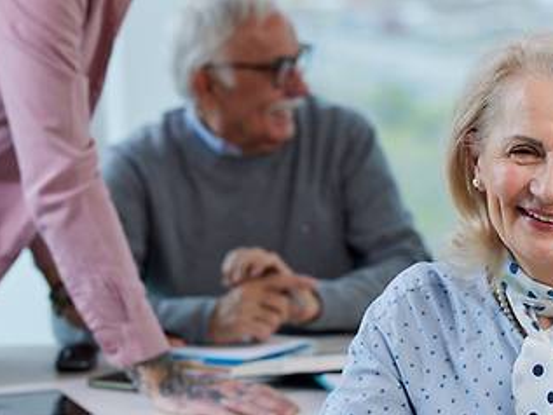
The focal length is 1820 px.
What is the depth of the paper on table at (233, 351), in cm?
308.0
